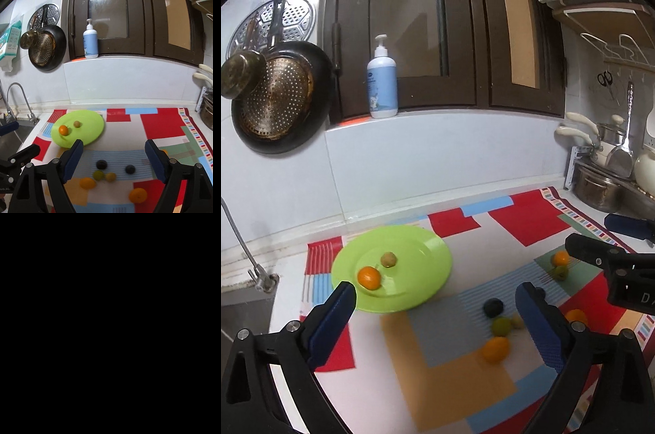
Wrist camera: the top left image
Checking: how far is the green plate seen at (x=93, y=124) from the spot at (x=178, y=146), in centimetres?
approx. 33.2 cm
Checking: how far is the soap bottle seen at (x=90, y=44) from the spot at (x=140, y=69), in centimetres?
approx. 23.0 cm
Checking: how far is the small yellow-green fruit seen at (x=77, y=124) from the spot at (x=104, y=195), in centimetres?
approx. 27.4 cm
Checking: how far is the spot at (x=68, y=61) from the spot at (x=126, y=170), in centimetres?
approx. 46.9 cm
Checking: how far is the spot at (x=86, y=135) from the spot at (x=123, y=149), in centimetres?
approx. 14.1 cm
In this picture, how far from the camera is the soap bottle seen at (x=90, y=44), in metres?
approx. 0.350 m
